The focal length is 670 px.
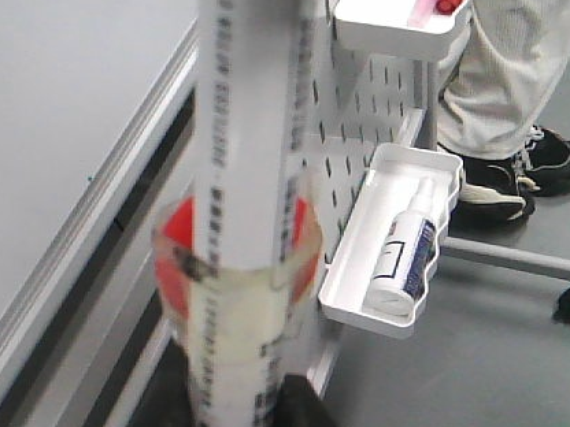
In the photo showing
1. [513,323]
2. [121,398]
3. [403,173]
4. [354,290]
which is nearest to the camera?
[121,398]

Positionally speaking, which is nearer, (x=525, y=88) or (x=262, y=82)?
(x=262, y=82)

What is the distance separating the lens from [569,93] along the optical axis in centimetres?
137.5

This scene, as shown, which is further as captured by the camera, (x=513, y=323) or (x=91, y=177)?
(x=513, y=323)

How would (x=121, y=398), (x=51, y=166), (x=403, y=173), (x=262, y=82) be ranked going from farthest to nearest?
(x=403, y=173) > (x=121, y=398) > (x=51, y=166) > (x=262, y=82)

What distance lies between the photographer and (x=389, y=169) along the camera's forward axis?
27.46 inches

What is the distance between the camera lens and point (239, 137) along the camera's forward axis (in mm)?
84

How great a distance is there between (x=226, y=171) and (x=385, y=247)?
1.782ft

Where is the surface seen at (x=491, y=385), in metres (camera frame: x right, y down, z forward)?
(0.306, 0.257, 1.033)

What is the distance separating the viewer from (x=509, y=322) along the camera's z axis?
109.1 cm

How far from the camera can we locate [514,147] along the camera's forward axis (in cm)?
107.1

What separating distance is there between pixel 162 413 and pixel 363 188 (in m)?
0.60

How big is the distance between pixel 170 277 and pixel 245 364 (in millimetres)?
18

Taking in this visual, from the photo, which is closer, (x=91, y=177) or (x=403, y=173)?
(x=91, y=177)

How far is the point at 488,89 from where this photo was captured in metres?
1.01

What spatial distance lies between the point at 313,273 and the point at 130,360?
0.23m

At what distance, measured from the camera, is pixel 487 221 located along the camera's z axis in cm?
116.0

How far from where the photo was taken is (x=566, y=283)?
1.12 m

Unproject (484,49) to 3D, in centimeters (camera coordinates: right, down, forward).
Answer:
(27.4, -22.6, 97.1)

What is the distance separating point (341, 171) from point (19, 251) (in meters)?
0.41

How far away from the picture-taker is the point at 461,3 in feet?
1.65

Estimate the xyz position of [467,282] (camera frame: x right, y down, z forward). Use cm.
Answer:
(30.1, 11.5, 114.4)

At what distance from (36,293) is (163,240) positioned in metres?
0.15
